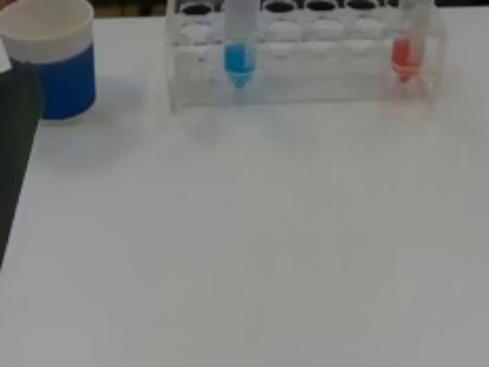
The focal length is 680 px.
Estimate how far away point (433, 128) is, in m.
0.576
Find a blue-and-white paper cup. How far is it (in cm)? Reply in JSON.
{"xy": [43, 24], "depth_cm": 56.2}
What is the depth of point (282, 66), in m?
0.633
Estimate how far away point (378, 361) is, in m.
0.398
